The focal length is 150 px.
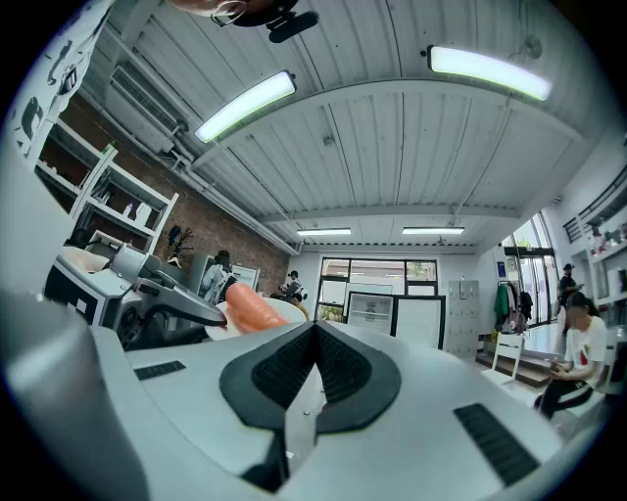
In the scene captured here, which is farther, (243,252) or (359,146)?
(243,252)

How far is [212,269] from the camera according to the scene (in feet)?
6.133

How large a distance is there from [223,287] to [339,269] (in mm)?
3504

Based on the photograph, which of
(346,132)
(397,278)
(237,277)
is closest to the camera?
(346,132)

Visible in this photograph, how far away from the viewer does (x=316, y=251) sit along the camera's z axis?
489.1 cm

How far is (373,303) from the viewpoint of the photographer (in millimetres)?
1393

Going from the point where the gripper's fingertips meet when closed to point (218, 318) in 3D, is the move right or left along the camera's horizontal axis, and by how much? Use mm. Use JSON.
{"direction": "left", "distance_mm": 114}

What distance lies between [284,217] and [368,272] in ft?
9.535

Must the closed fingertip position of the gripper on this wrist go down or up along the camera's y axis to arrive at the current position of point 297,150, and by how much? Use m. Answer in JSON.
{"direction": "up", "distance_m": 1.383}

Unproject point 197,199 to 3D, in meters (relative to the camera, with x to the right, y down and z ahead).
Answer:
(-2.155, -0.901, 2.227)

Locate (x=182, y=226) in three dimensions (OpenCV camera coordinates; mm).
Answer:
(-2235, -366, 2003)

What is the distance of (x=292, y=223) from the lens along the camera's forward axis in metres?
3.733

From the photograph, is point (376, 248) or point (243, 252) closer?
point (243, 252)

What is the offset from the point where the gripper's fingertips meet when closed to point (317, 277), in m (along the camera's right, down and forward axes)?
(0.100, 0.873, 4.500)

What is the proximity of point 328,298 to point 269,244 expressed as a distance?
2.443 m

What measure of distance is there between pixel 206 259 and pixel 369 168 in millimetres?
2748

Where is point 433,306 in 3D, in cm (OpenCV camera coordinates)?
(92.1, 45.7, 92.6)

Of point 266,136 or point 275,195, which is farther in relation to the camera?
point 275,195

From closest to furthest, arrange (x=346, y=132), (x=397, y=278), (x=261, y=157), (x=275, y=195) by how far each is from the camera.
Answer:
(x=346, y=132), (x=261, y=157), (x=275, y=195), (x=397, y=278)

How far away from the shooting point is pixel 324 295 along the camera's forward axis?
14.927 feet

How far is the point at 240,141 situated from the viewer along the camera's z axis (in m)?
1.684

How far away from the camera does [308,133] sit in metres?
1.536

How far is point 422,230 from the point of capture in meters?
2.325

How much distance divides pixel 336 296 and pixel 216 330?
4536mm

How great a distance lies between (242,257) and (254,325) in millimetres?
3486

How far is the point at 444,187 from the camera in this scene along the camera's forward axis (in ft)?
5.834

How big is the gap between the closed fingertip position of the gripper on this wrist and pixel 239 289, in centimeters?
15.3
